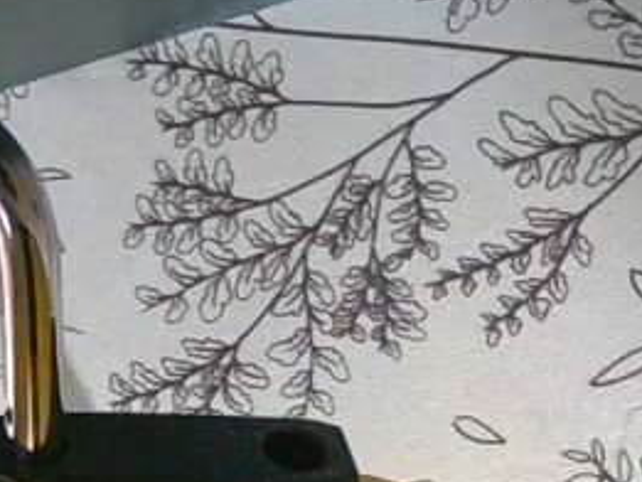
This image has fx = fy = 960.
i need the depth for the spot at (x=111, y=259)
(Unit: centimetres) roughly 11.7 centimetres
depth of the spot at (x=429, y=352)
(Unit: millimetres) roughly 114 millimetres
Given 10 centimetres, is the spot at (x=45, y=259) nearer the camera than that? yes
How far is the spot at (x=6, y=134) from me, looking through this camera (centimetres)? roughly 7.9 centimetres
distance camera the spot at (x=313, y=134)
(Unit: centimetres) roughly 11.2 centimetres
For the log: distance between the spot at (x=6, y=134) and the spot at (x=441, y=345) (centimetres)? roughly 5.7 centimetres
